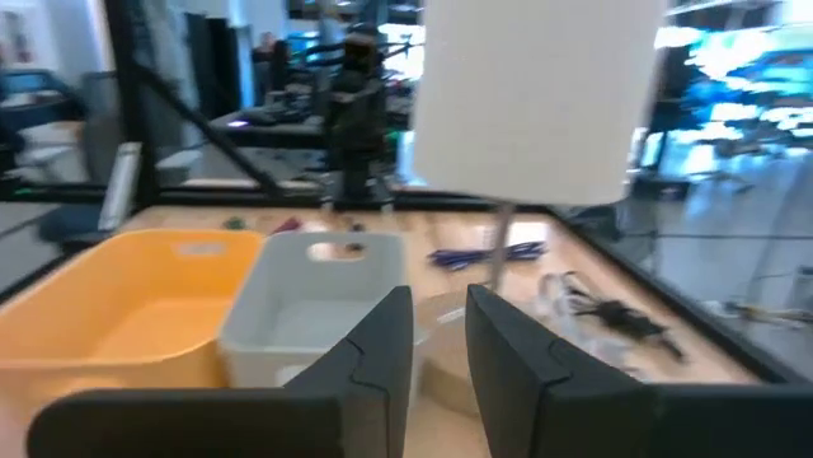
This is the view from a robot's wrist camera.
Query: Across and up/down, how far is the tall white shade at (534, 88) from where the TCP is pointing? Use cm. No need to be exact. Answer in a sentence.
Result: In the plane normal to the approach direction, the tool must move to align with the tall white shade at (534, 88) by 6 centimeters right and 5 centimeters up.
